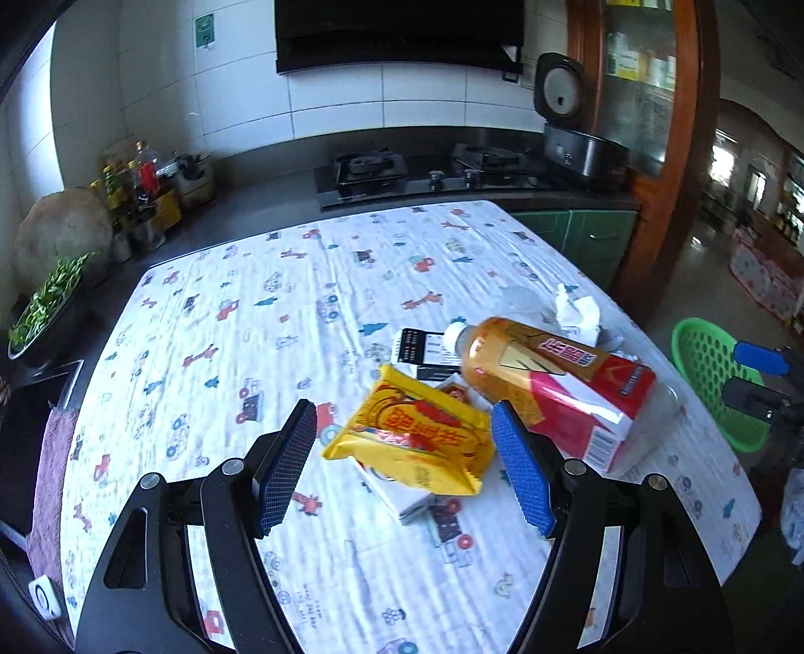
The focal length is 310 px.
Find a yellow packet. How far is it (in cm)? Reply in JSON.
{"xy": [431, 457], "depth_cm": 15.3}
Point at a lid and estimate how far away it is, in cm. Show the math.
Location: (453, 332)
Edges: (449, 351), (461, 321)
Size in pixels = √((461 - 449)² + (351 - 321)²) = 32 px
Real size ≈ 2.8 cm
Distance from the camera = focal length · real size / size in pixels = 310 · 2.8 / 32 = 27.1 cm
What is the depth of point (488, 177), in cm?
84.2
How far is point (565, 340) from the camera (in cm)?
19.7
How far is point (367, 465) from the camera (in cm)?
18.9
